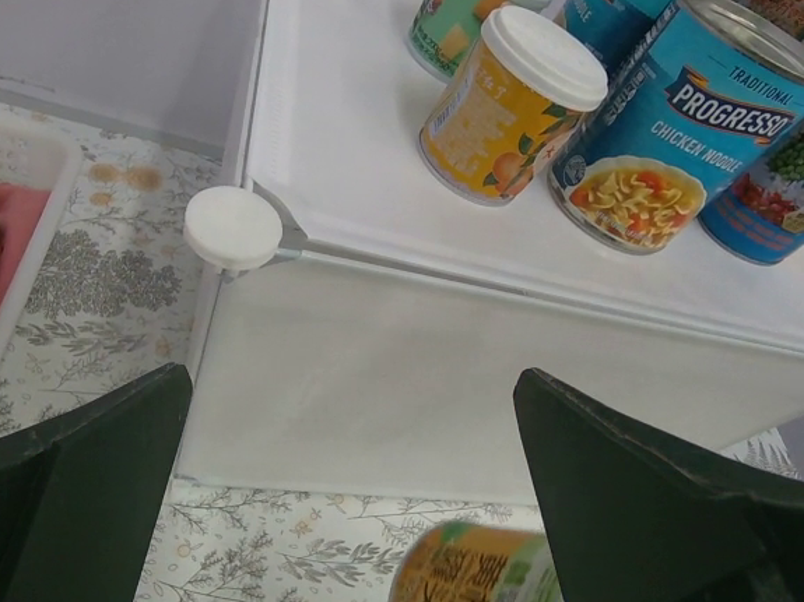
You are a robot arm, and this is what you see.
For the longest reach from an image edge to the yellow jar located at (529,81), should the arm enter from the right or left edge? Left
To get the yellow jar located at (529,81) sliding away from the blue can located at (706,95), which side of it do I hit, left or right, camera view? Right
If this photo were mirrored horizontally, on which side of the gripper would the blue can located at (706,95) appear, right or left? Left
